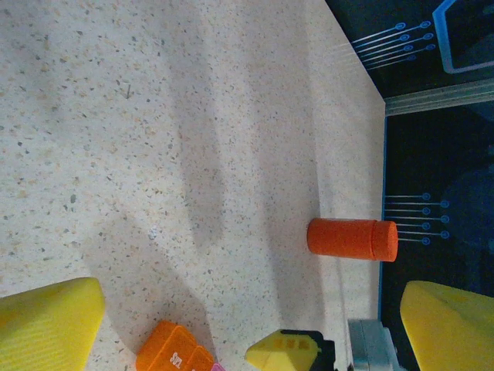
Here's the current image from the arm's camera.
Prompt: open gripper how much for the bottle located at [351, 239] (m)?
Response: roughly 0.051 m

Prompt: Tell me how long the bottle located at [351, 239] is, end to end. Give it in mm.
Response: 118 mm or so.

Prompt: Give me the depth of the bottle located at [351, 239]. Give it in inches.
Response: About 15.3 in from the camera.

